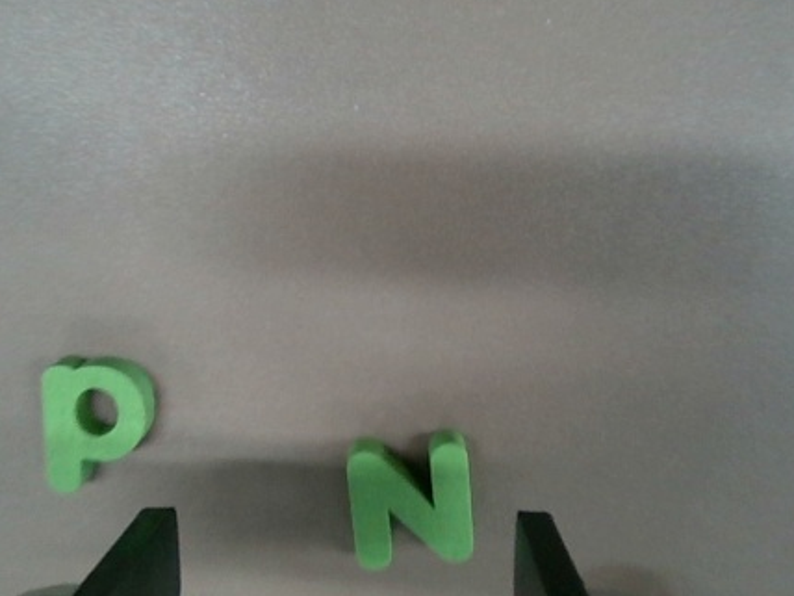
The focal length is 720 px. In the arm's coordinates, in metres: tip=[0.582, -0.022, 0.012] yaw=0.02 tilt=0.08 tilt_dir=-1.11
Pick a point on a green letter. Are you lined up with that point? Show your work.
Green letter: pixel (386, 492)
Where the gripper would land: (346, 533)
Offset right in the image ≈ 0.010 m
Offset up in the image ≈ 0.011 m
Image right, in the arm's axes = (cos(yaw), sin(yaw)) = (cos(0.02), sin(0.02)) = (1.000, 0.020)
Image up, in the arm's axes = (-sin(yaw), cos(yaw)) = (-0.020, 1.000)
Move = offset right * image right + offset up * image up = 0.010 * (1.000, 0.020) + 0.011 * (-0.020, 1.000) = (0.010, 0.011) m
Target = tip + move = (0.582, -0.022) + (0.010, 0.011) = (0.592, -0.011) m
Length of the move = sqrt(0.010^2 + 0.011^2) = 0.015 m
Lined up (within 0.02 m)? 0.015 < 0.02, so yes
